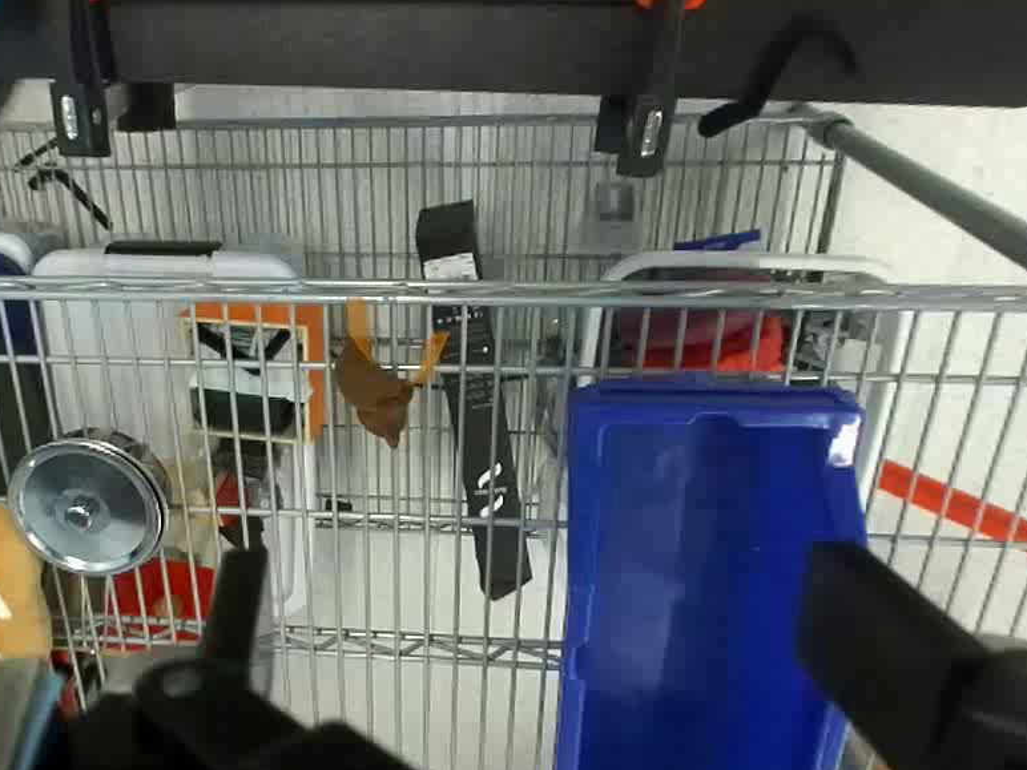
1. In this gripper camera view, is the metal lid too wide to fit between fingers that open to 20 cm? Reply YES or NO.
NO.
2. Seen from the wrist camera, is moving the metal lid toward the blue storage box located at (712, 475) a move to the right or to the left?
right
